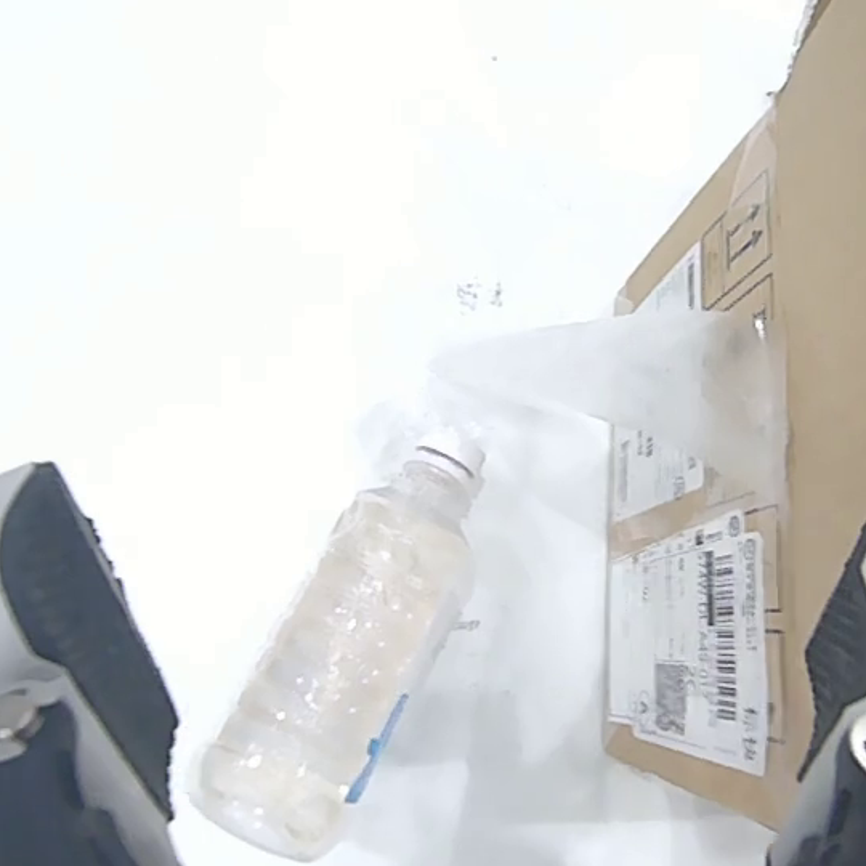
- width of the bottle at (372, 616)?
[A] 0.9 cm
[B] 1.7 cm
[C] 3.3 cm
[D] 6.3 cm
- D
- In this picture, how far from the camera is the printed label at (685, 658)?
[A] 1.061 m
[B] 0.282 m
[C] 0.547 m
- B
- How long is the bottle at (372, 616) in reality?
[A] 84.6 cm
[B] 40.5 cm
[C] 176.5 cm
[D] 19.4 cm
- D
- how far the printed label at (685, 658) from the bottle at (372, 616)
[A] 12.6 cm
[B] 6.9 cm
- A
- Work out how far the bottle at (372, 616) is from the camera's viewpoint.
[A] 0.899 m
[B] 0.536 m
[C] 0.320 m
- C
